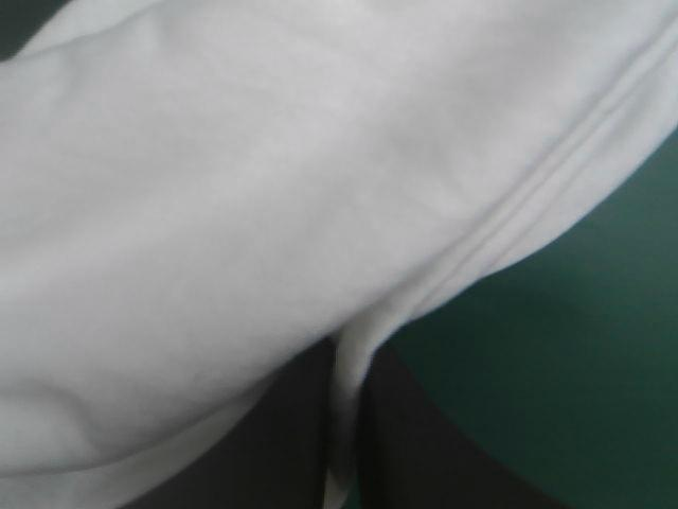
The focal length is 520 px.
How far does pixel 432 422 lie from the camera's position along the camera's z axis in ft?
0.267

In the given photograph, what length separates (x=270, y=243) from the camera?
0.094 metres

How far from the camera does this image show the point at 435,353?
0.356ft

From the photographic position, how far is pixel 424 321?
0.351 feet

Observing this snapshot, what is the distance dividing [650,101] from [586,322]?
0.044 m

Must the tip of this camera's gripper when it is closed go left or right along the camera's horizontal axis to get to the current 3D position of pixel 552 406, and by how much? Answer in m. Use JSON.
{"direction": "right", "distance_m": 0.043}

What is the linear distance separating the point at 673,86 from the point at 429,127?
4.5 centimetres

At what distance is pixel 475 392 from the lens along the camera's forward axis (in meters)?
0.110

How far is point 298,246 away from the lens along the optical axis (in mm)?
95

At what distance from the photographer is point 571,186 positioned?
0.101 metres

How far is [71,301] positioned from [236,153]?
3.9 centimetres

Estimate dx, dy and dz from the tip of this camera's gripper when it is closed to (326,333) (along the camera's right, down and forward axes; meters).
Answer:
(-0.004, -0.012, -0.020)

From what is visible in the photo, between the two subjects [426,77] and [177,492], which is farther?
[426,77]

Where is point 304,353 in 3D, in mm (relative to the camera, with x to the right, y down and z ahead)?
(-7, 24, 103)

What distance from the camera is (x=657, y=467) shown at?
4.48 inches

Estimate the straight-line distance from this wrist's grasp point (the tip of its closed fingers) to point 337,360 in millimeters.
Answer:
20

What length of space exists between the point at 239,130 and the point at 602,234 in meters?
0.070

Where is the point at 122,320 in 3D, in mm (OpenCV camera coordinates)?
(-38, 16, 93)

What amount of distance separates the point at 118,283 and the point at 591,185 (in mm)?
89

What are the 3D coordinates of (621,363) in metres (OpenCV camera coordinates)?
(0.057, 0.027, 0.106)

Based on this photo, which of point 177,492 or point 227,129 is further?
point 227,129

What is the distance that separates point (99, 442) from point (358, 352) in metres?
0.053

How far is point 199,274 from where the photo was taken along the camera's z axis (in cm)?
9.4

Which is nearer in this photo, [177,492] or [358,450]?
[177,492]

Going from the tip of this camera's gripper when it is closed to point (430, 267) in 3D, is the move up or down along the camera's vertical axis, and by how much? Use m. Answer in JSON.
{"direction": "up", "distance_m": 0.025}
